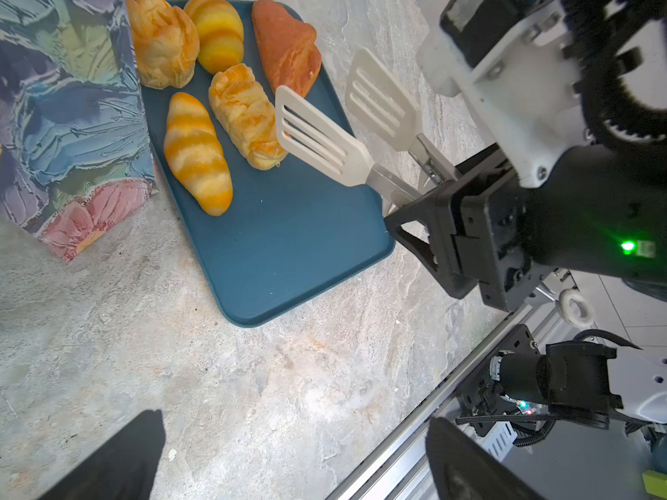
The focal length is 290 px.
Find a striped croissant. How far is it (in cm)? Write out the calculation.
Pixel: (197, 151)
Endpoints: (172, 96), (217, 215)
Span in pixels = √((217 − 172)² + (215 − 96)²) = 127 px
Physical span ≈ 13.0 cm
Depth = focal length × physical span ÷ span in pixels = 290 × 13.0 ÷ 127 = 29.7 cm
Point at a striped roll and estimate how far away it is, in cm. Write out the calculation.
Pixel: (217, 32)
Endpoints: (199, 36), (242, 24)
Span in pixels = √((242 − 199)² + (36 − 24)²) = 45 px
Physical span ≈ 5.4 cm
Depth = focal length × physical span ÷ span in pixels = 290 × 5.4 ÷ 45 = 34.8 cm
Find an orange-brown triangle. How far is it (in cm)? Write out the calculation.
Pixel: (285, 46)
Endpoints: (259, 53), (315, 41)
Span in pixels = √((315 − 259)² + (53 − 41)²) = 57 px
Physical span ≈ 7.8 cm
Depth = focal length × physical span ÷ span in pixels = 290 × 7.8 ÷ 57 = 39.7 cm
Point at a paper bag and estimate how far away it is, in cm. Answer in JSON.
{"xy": [33, 112], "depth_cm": 15.0}
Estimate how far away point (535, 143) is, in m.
0.132
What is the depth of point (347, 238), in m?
0.392
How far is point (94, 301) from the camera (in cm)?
27.1
